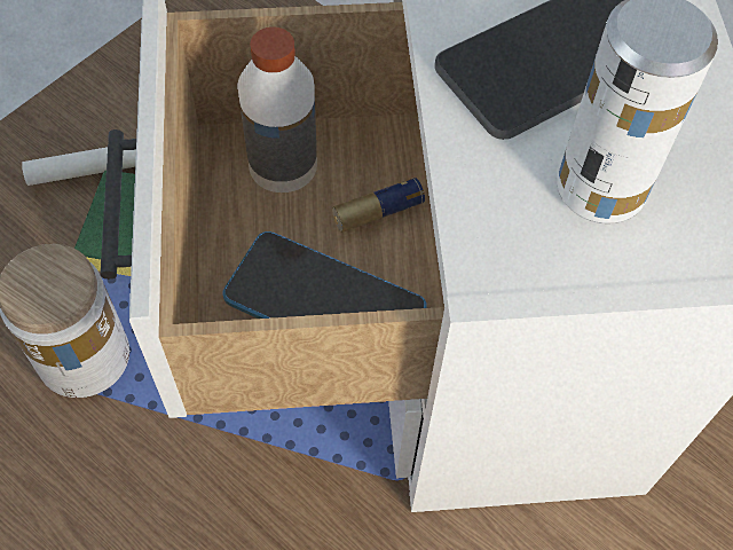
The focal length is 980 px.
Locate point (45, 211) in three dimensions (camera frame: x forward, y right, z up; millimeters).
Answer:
(992, -324, 64)

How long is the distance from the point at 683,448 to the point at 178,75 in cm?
46.9

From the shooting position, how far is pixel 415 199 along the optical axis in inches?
29.89

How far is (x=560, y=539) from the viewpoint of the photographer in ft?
2.746

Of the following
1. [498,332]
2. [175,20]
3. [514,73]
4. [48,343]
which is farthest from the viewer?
[48,343]

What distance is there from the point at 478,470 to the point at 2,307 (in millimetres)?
394

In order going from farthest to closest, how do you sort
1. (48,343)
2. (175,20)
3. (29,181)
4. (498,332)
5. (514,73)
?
(29,181) > (48,343) > (175,20) > (514,73) > (498,332)

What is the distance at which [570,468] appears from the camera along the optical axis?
2.540 feet

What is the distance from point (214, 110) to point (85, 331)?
0.681 ft

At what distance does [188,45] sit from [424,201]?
21.3cm

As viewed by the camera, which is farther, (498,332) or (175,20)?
(175,20)

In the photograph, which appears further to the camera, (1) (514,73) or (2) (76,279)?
(2) (76,279)

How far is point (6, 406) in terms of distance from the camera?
0.887 metres

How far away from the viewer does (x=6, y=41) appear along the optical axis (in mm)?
2027

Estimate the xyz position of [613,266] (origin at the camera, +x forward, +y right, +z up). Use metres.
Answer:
(0.556, 0.140, 0.005)

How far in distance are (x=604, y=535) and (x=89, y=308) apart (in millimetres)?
471

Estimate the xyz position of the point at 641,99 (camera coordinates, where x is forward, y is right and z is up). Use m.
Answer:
(0.472, 0.132, 0.084)

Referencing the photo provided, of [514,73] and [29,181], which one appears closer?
[514,73]

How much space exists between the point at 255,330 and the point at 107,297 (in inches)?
11.12

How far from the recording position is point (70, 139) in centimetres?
103.8

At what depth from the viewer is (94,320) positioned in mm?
800

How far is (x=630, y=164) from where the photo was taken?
51.6 centimetres

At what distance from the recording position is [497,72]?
61.5cm
